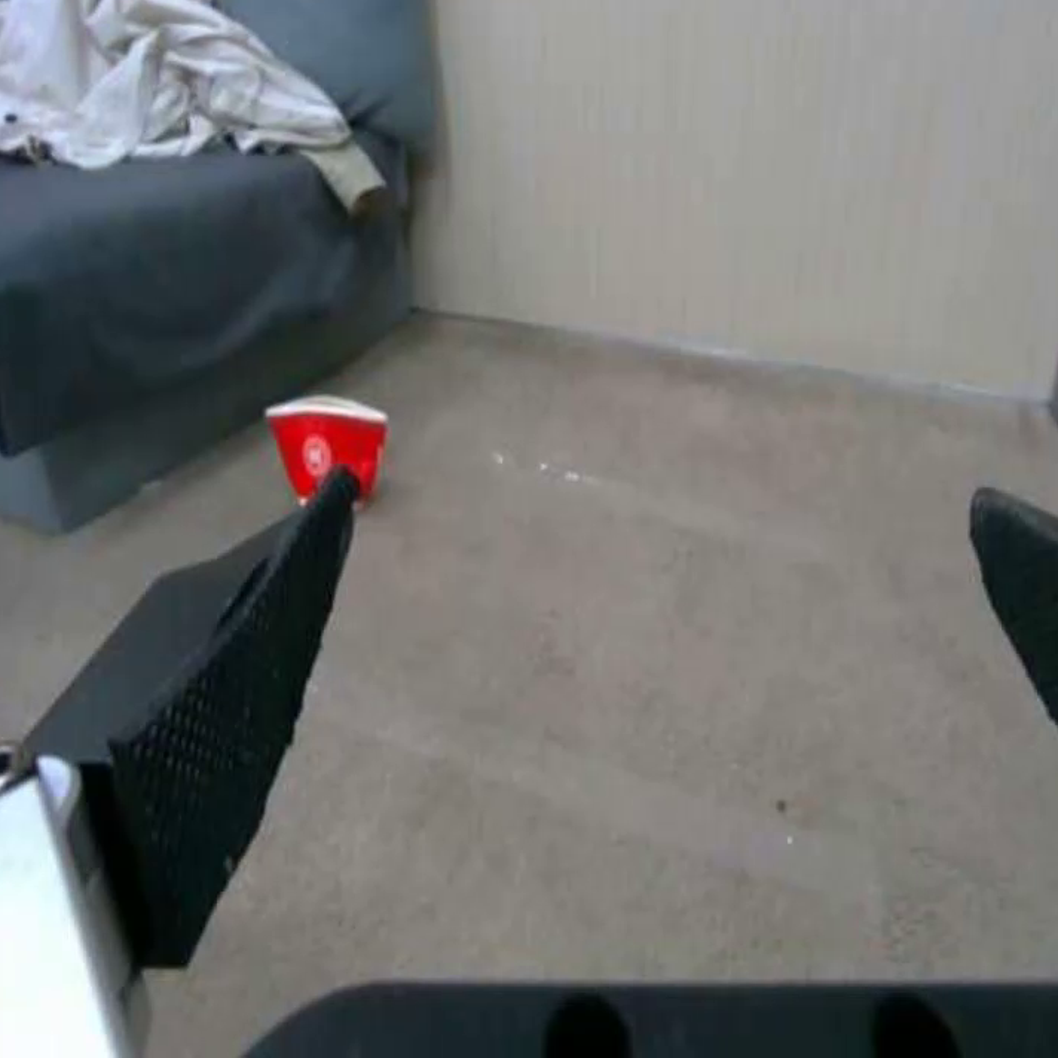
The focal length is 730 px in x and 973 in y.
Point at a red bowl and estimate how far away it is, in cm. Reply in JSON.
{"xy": [326, 443], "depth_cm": 88.1}
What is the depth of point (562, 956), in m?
0.50
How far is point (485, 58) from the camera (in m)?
1.25
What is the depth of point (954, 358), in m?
1.20
